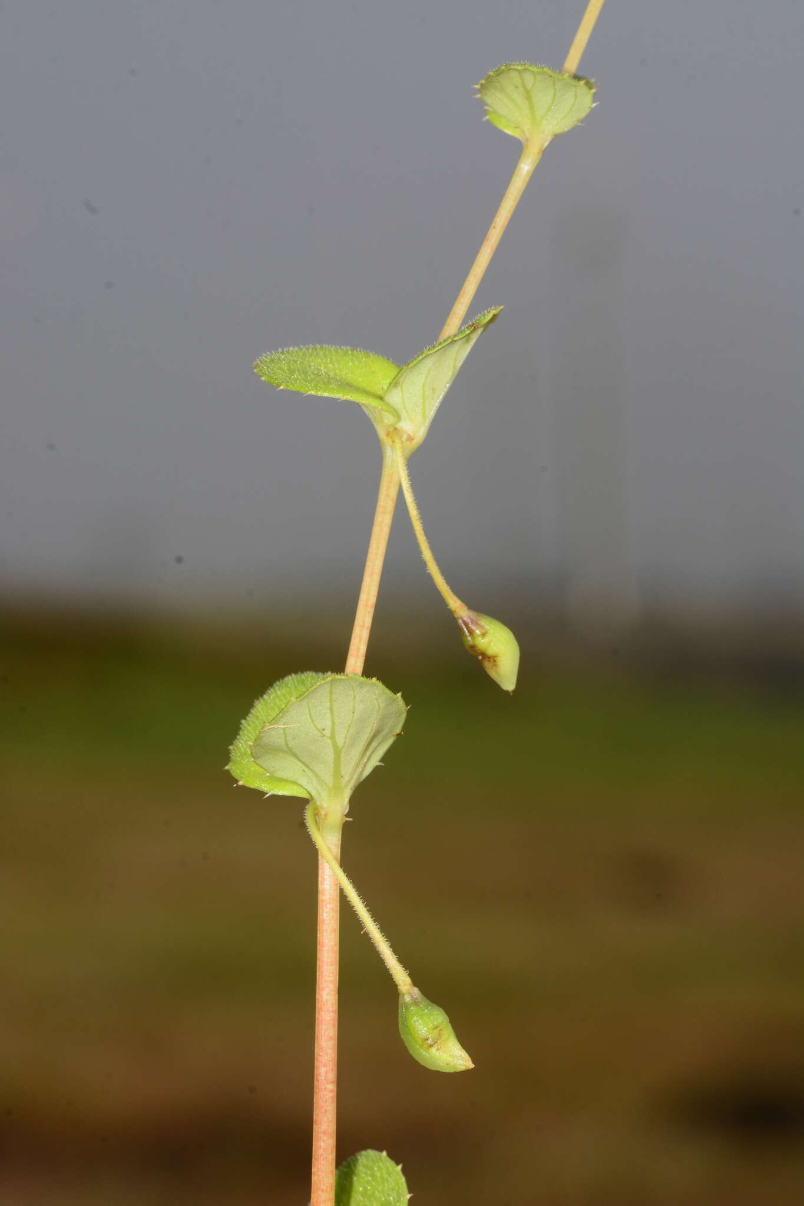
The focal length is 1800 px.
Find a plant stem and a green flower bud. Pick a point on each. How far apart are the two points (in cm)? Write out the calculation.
Plant stem: at (352, 667), depth: about 12.0 cm
Green flower bud: at (429, 1034), depth: about 11.0 cm
Difference in the image plane: about 2.3 cm
Depth difference = 12.0 - 11.0 = 1.0 cm
Distance = sqrt(difference in the image plane^2 + depth difference^2) = sqrt(2.3^2 + 1.0^2) = 2.5 cm
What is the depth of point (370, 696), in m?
0.116
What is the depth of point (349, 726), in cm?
11.8
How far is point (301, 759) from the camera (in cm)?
12.0
